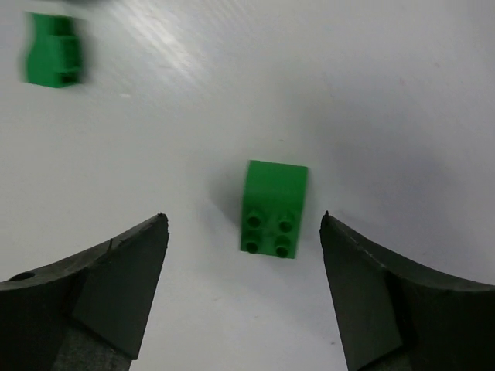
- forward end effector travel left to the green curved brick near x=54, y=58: 5 centimeters
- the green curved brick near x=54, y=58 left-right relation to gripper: left
